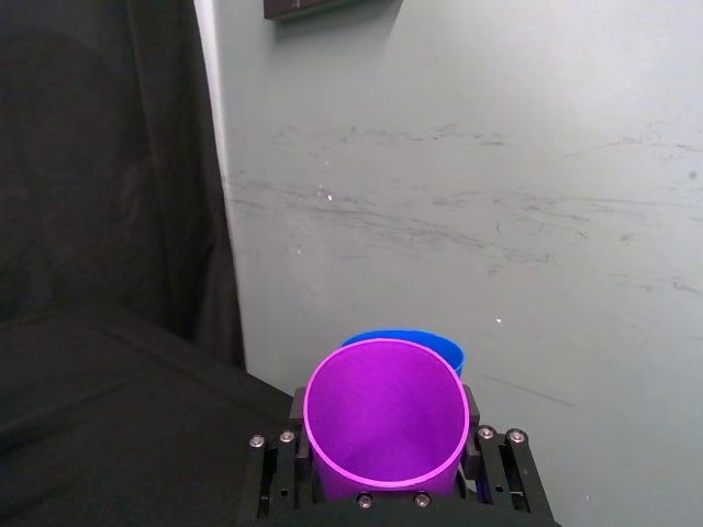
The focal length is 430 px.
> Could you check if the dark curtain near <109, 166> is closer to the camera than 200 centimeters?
Yes.
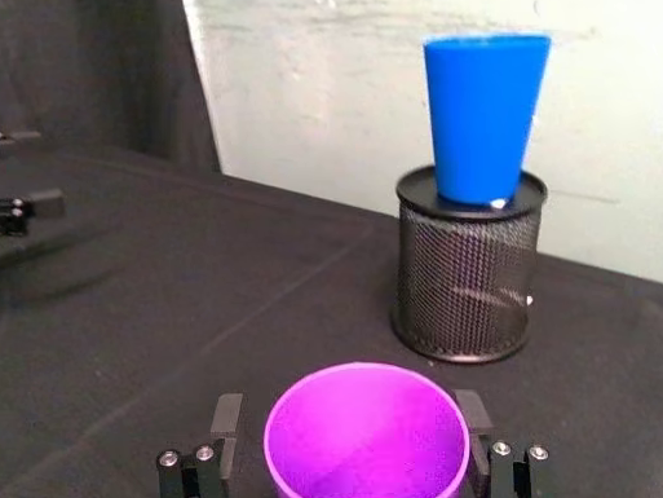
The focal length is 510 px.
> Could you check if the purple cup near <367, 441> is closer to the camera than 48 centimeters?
Yes.
